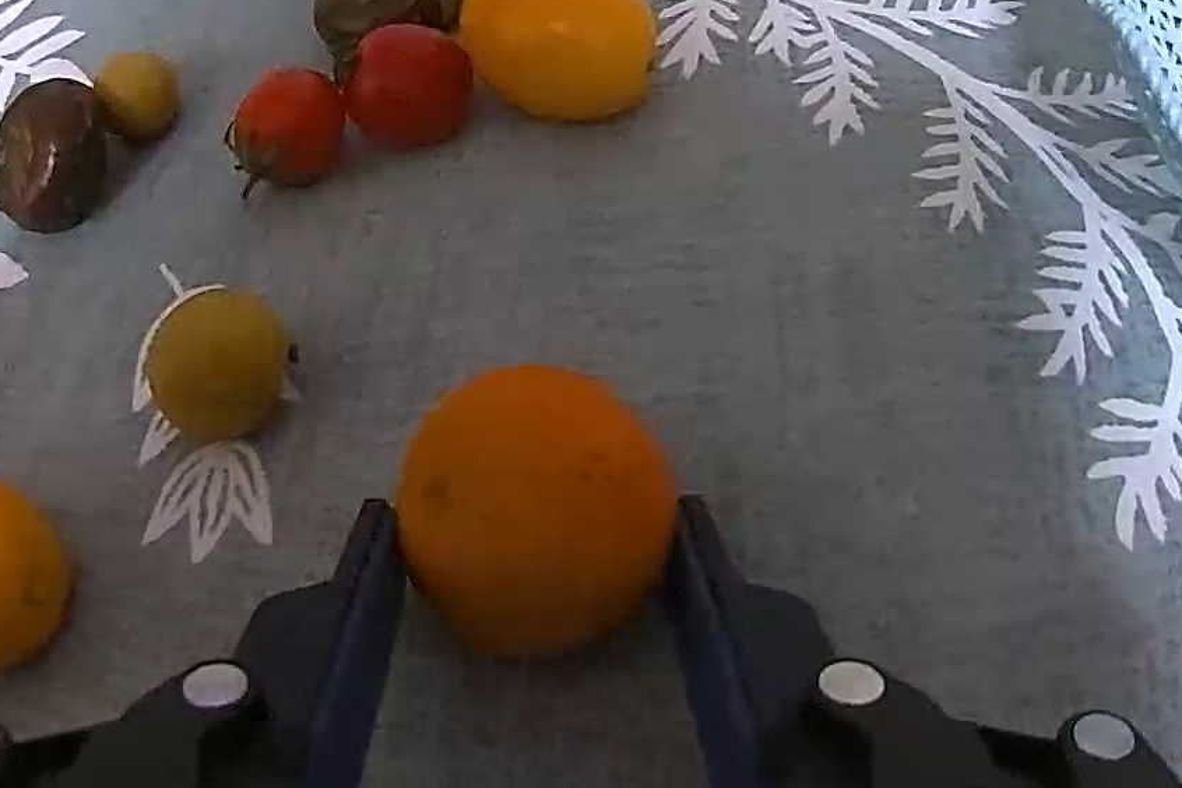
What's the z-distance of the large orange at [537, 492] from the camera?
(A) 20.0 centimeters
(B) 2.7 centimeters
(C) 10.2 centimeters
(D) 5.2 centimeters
(C) 10.2 centimeters
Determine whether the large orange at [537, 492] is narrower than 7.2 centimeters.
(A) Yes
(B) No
(A) Yes
